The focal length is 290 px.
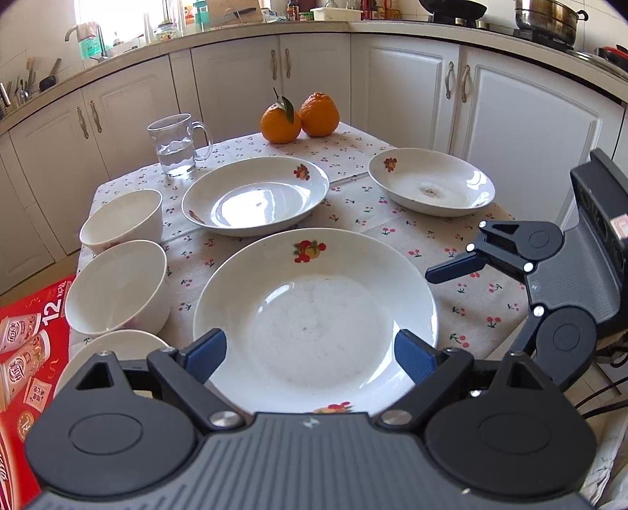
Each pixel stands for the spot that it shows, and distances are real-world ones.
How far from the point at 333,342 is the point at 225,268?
11.1 centimetres

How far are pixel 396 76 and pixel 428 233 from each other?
106.9 centimetres

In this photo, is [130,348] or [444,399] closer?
[444,399]

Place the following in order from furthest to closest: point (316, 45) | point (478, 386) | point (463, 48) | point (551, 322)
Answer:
point (316, 45) > point (463, 48) > point (551, 322) > point (478, 386)

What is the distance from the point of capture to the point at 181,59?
86.5 centimetres

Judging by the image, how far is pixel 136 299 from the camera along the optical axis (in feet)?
0.848

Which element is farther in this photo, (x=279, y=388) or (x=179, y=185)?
(x=179, y=185)

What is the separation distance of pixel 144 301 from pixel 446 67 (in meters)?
1.126

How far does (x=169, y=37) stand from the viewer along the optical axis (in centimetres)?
102.1

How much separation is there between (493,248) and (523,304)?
0.297ft

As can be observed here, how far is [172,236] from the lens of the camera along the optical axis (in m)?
0.339

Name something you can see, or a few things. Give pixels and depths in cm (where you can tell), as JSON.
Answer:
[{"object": "red carton", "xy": [28, 334]}, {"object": "medium plate", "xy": [255, 196], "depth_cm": 38.8}, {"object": "large white plate", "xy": [314, 314], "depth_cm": 24.4}, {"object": "glass mug", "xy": [177, 149]}, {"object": "smaller plate", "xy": [432, 181], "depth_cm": 40.9}]

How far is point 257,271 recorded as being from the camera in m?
0.265

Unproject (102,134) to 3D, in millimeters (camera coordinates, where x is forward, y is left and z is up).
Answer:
(876, 845, 525)

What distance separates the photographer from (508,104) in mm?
679

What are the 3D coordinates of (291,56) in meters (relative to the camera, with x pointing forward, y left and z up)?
(1.077, 0.088, 0.933)

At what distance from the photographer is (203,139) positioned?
1141 millimetres

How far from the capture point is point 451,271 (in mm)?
233
